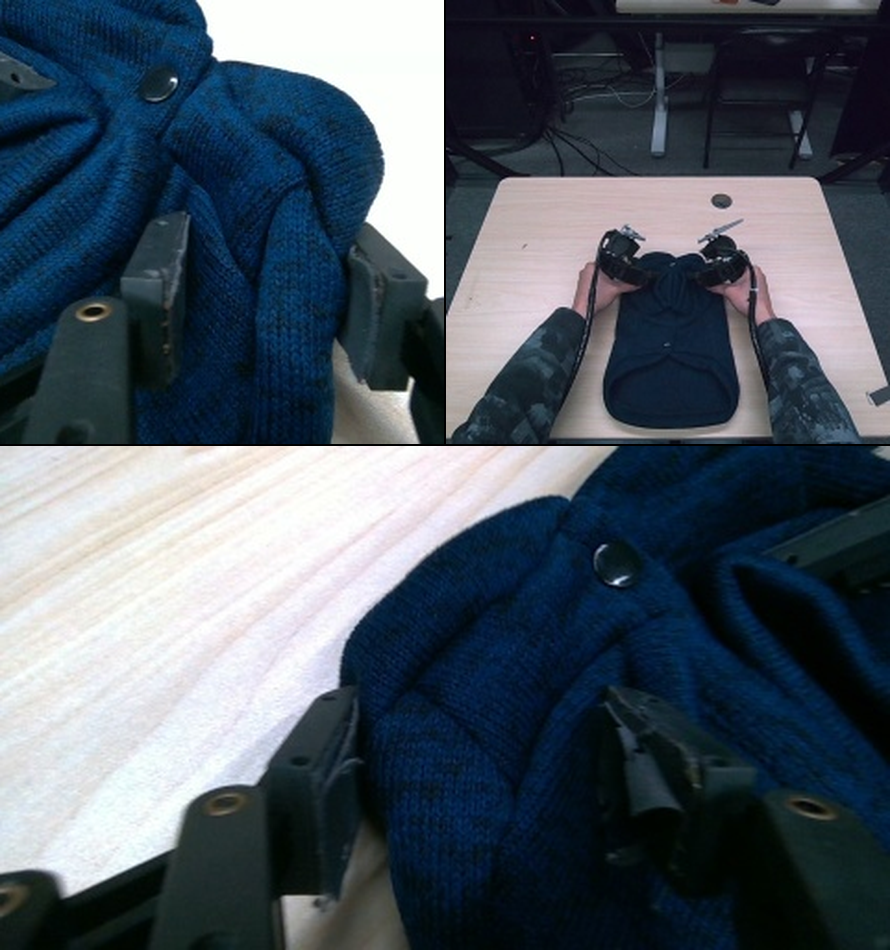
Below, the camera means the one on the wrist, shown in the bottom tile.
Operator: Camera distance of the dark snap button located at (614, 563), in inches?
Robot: about 4.1 inches
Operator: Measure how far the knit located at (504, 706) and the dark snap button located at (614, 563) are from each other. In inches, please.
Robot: about 1.7 inches
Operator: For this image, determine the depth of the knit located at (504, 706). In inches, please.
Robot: about 3.6 inches
